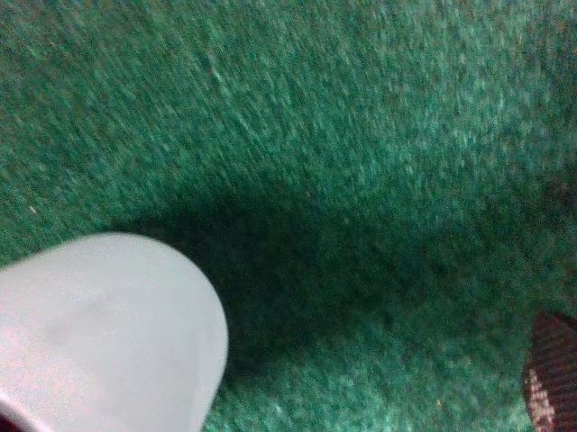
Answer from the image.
What depth does the camera see the surface at <232, 48> at? 17.6 cm
What's the z-distance of the surface at <306, 80> from the camera? 17.6 cm
Quick one: depth of the surface at <342, 411>? 19.3 cm
Please verify whether the lens is less than 8 cm from the surface at <400, 239>. (Y/N) N
I need to know which of the surface at <241, 419> and the surface at <556, 91> is farther from the camera. the surface at <241, 419>
